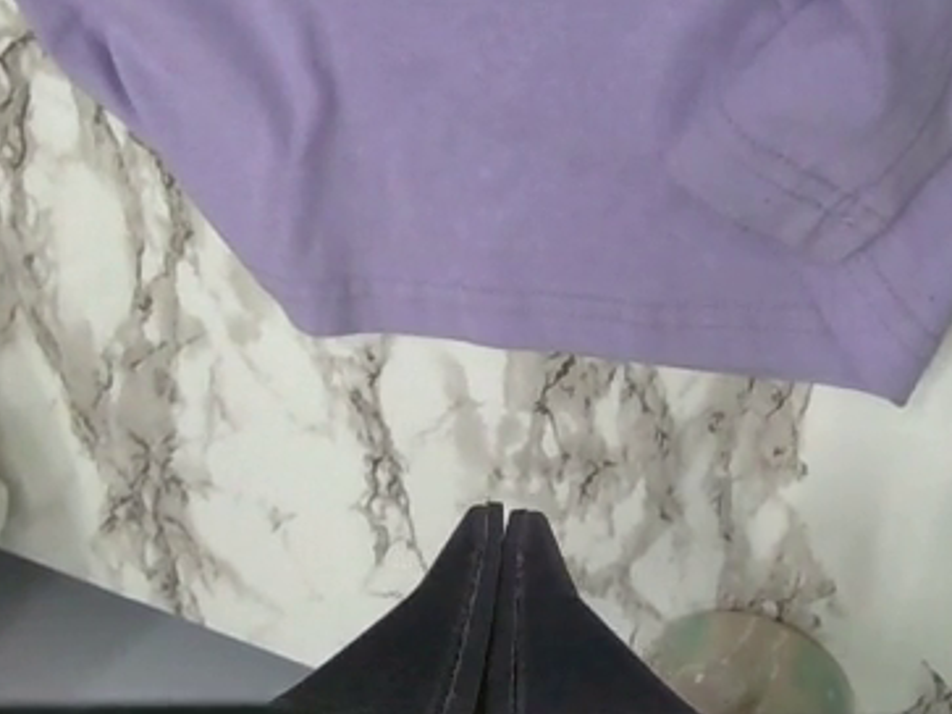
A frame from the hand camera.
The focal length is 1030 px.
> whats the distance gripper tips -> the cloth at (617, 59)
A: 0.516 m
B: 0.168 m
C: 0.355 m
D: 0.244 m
B
